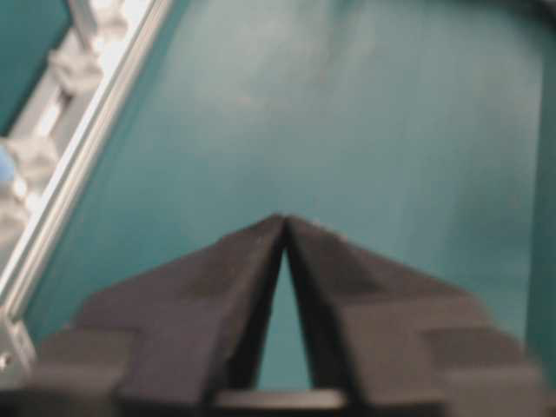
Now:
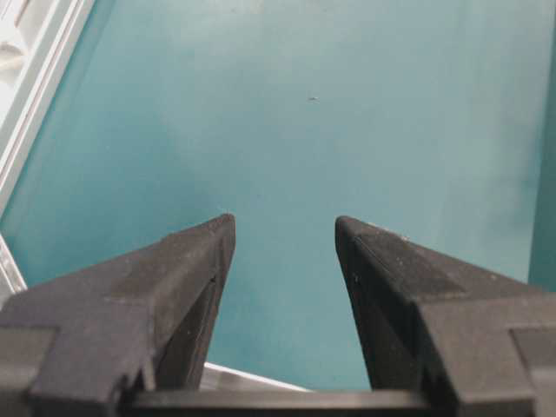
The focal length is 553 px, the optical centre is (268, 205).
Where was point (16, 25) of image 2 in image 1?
[50, 137]
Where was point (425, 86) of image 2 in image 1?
[421, 191]
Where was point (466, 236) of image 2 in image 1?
hidden
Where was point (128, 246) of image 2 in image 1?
hidden
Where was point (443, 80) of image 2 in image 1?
[438, 186]
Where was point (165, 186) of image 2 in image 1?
hidden
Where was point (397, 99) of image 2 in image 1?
[395, 203]
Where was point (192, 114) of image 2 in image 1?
[206, 216]
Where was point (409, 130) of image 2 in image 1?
[407, 233]
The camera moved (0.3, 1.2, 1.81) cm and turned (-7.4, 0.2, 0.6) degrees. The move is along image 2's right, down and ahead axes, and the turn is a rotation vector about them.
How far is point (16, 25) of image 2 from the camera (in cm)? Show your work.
Same point in image 1: (50, 137)
Lens distortion: small
Corrected for the turn = (50, 137) rotated by (7.4, -0.2, -0.6) degrees = (41, 65)
Disparity in y = 65 - 25 = 40 px
Pixels from centre = 65 - 205 = -140 px
Depth = (focal length × move down - pixels from centre × move ahead) / disparity = (553 × 1.2 - (-140) × 1.81) / 40 = (663.6 - (-253.4)) / 40 = 917 / 40 = 22.9 cm
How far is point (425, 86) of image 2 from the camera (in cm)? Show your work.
Same point in image 1: (421, 191)
Lens distortion: small
Corrected for the turn = (421, 191) rotated by (7.4, -0.2, -0.6) degrees = (420, 117)
Disparity in y = 117 - 86 = 31 px
Pixels from centre = 117 - 205 = -88 px
Depth = (focal length × move down - pixels from centre × move ahead) / disparity = (553 × 1.2 - (-88) × 1.81) / 31 = (663.6 - (-159.28)) / 31 = 822.88 / 31 = 26.5 cm
